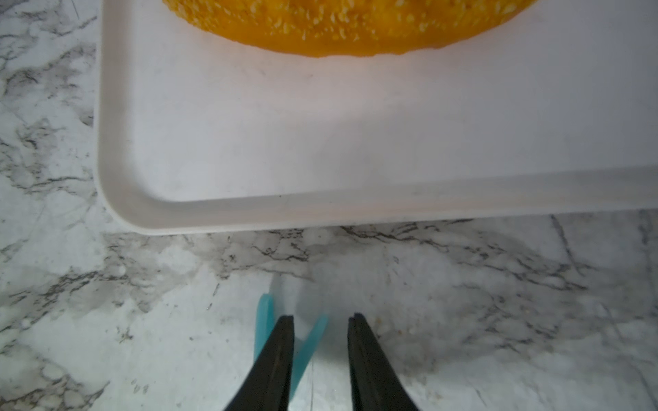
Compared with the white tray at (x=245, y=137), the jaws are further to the right in the image.
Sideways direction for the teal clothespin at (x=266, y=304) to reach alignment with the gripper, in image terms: right.
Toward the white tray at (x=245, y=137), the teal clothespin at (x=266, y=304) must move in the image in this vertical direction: up.
